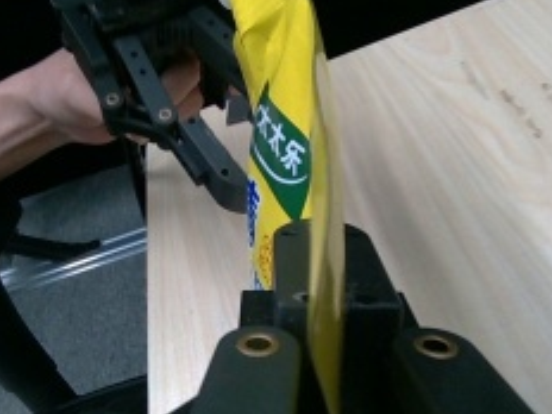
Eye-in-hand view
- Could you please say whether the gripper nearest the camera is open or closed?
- The gripper nearest the camera appears to be closed, with the yellow packaging between its jaws.
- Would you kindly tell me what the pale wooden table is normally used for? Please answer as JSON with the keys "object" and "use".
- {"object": "pale wooden table", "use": "supporting items and providing a flat surface to work on"}
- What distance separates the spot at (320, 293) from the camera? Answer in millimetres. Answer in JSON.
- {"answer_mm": 78}
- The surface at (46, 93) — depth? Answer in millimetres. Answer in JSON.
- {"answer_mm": 325}
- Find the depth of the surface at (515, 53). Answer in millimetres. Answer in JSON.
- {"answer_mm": 374}
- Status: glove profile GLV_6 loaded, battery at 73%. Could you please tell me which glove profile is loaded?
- Glove profile GLV_6.
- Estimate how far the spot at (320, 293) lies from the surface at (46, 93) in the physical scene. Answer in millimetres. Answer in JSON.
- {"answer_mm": 302}
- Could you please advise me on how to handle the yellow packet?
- Please hold it gently but securely, so that the flexible packaging isn't torn or punctured.
